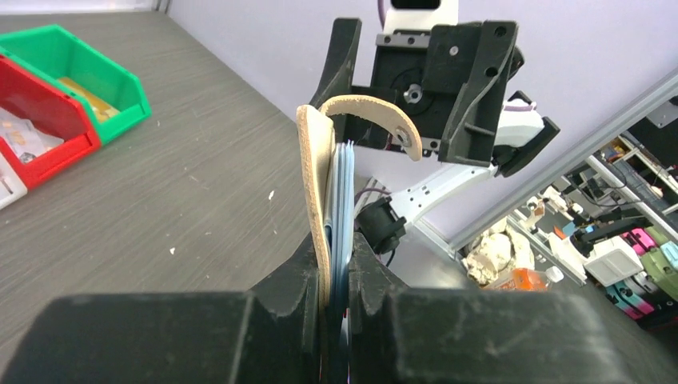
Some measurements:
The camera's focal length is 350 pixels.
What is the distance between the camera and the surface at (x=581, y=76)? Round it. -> 69 cm.
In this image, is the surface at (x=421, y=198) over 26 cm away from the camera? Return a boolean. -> True
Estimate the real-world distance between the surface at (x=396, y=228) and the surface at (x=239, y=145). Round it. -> 37 cm.
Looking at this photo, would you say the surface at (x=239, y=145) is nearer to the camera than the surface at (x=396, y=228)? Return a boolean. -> False
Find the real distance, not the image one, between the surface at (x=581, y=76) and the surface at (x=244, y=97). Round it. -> 74 cm.
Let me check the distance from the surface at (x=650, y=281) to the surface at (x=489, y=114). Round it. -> 478 cm.
